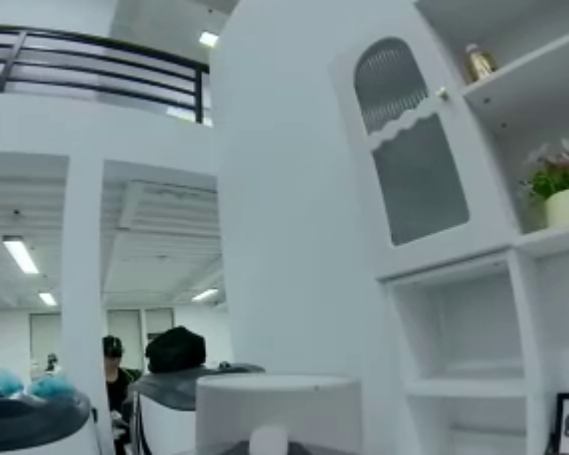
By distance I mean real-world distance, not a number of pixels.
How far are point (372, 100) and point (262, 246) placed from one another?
981 mm

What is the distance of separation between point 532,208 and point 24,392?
1387 mm

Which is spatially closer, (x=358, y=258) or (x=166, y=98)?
(x=358, y=258)

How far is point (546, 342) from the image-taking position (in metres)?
0.532

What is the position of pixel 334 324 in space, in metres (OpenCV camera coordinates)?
(0.191, 0.359, 1.082)

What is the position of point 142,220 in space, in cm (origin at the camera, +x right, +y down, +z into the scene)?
(-142.7, -11.1, 291.9)

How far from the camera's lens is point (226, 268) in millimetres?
1916

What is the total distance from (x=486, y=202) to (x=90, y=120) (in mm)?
2189

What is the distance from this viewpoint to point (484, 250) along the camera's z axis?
49.0cm

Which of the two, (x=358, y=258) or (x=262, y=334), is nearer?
(x=358, y=258)

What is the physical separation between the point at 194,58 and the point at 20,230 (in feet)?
8.310

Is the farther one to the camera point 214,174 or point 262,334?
point 214,174

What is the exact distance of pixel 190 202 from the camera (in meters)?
2.821

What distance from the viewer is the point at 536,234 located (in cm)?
43.1

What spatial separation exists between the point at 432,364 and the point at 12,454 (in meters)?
1.077

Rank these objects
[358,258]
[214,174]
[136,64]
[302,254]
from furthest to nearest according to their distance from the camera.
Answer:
[136,64]
[214,174]
[302,254]
[358,258]

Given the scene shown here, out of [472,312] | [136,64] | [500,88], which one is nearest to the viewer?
[500,88]

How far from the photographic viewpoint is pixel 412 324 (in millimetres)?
657

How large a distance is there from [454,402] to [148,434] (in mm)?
1019

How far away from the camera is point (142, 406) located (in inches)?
35.39

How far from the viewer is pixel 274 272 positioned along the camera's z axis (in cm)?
145.0

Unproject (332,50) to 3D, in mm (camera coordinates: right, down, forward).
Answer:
(206, -778, 1282)

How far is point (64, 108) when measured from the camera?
1.730 meters
